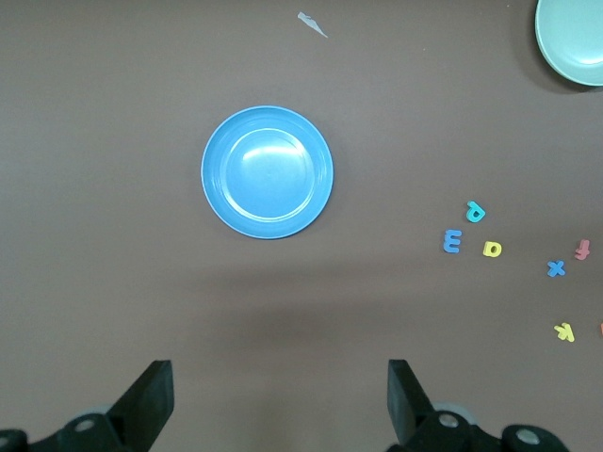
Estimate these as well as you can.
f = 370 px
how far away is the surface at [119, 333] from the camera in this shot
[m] 0.598 metres
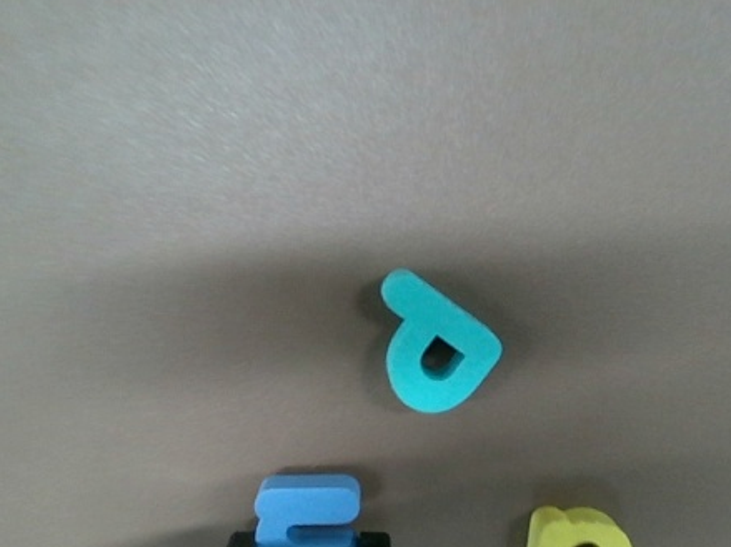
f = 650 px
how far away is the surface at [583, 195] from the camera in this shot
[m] 0.152 metres
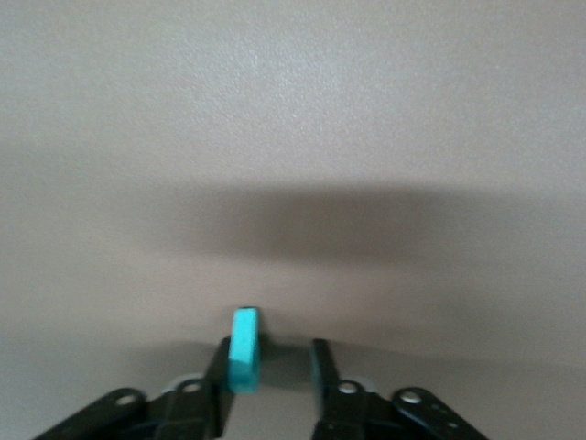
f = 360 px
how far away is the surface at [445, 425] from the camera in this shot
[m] 0.096 metres
